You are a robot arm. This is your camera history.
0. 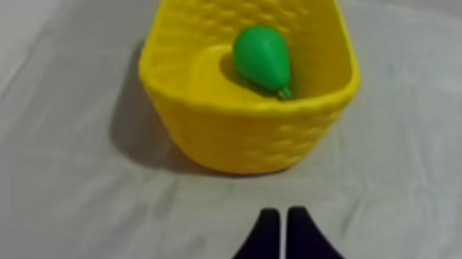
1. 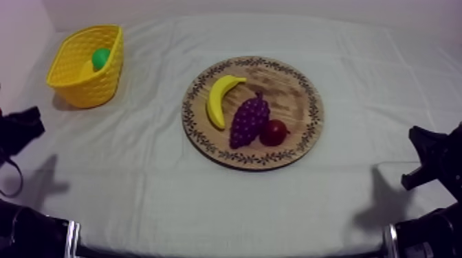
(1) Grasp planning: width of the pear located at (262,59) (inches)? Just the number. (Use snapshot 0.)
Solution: 2.6
